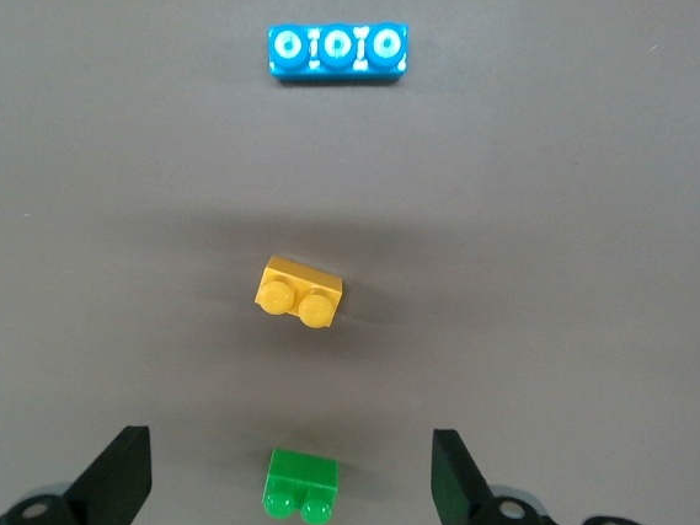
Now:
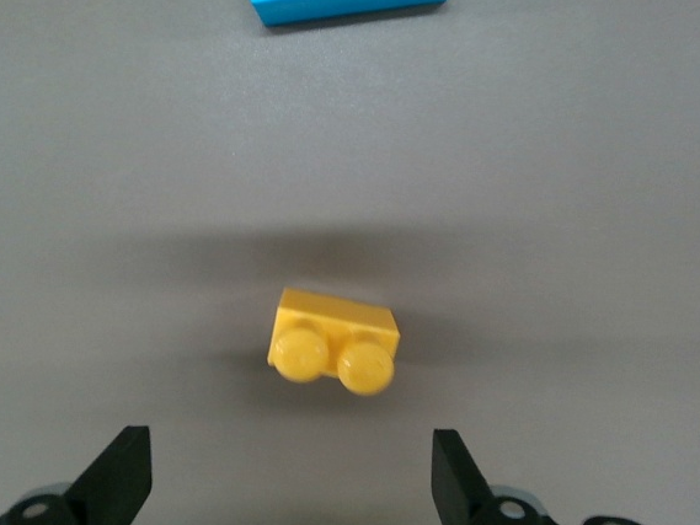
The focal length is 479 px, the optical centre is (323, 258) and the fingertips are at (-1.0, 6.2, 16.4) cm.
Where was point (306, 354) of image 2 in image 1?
[279, 298]
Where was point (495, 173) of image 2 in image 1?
[423, 192]
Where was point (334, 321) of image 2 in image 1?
[301, 280]
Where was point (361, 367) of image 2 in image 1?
[312, 310]
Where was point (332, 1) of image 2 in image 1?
[323, 77]
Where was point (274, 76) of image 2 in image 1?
[281, 114]
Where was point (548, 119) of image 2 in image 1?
[461, 161]
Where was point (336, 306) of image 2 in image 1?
[304, 271]
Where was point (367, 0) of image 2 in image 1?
[345, 77]
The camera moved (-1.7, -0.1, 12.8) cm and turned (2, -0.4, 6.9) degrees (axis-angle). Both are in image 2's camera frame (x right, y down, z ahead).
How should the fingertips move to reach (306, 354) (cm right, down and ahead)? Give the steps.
Match in image 1: (279, 298)
Lens distortion: small, but the shift is too small to rely on once the turn is undone
Depth by eye ~ 22.7 cm
Right of the camera = (x - centre x) * depth / focal length = (306 - 323) * 22.7 / 479 = -0.8 cm
Down from the camera = (y - centre y) * depth / focal length = (354 - 258) * 22.7 / 479 = 4.5 cm
Offset = (right, down, depth) - fingertips = (-0.8, 4.5, 22.7) - (-1.0, 6.2, 16.4) = (0.2, -1.7, 6.3) cm
Between the fingers? no
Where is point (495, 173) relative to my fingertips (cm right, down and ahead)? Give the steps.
Match in image 1: (423, 192)
Lens distortion: small
Corrected for the turn = (423, 192) rotated by (-2, 0.4, -6.9) degrees = (418, 197)
Parallax in x = 418 - 495 = -77 px
Pixels from centre = 418 - 323 = 95 px
Depth = (focal length * move right - pixels from centre * move ahead) / parallax = (479 * (-1.7) - 95 * 12.8) / (-77) = (-814.3 - 1216) / (-77) = -2030.3 / (-77) = 26.4 cm
Right of the camera = (x - centre x) * depth / focal length = (495 - 323) * 26.4 / 479 = 9.5 cm
Down from the camera = (y - centre y) * depth / focal length = (173 - 258) * 26.4 / 479 = -4.7 cm
Offset = (right, down, depth) - fingertips = (9.5, -4.7, 26.4) - (-1.0, 6.2, 16.4) = (10.5, -10.9, 10.0) cm
Between the fingers? no
